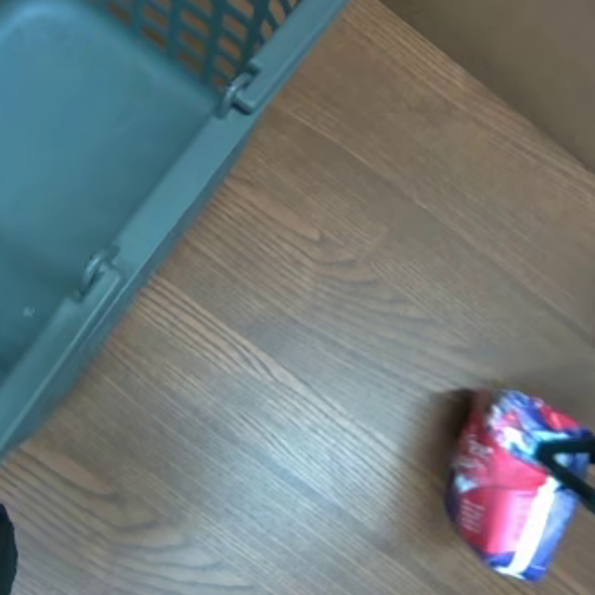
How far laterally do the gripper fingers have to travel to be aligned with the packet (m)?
right by 0.151 m
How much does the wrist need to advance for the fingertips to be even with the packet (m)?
0.282 m
